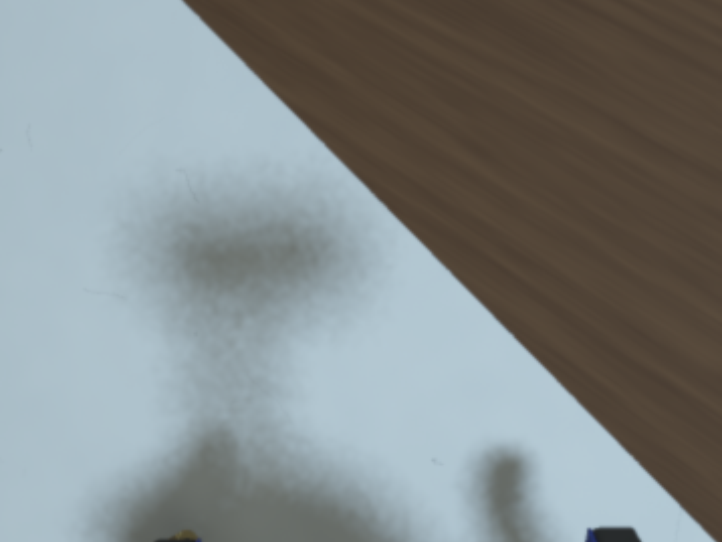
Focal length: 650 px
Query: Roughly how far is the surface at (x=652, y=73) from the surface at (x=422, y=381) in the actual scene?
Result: 0.10 metres
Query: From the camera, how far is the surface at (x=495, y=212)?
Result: 0.18 metres
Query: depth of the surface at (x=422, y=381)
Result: 0.18 metres
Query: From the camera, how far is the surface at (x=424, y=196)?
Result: 0.19 metres
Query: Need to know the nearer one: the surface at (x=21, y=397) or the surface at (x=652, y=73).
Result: the surface at (x=652, y=73)
